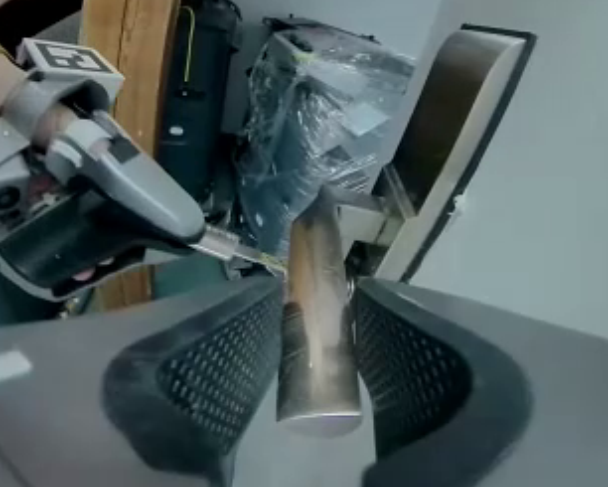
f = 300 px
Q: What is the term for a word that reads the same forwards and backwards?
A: A palindrome
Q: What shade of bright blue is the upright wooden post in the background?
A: It is brown, not blue.
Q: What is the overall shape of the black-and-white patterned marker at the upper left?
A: Roughly square
Q: Which sits closer to the camera, the metal door handle at (324, 364) or the point at (128, 148), in this frame?
A: the metal door handle at (324, 364)
Q: whats closer to the camera the point at (211, 128) or the point at (308, 356)
A: the point at (308, 356)
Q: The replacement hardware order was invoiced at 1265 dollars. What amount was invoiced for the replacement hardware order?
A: The replacement hardware order was invoiced at 1265 dollars.
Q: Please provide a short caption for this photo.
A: A gripper holds a shiny metal piece while a second device points a slender tool towards it.
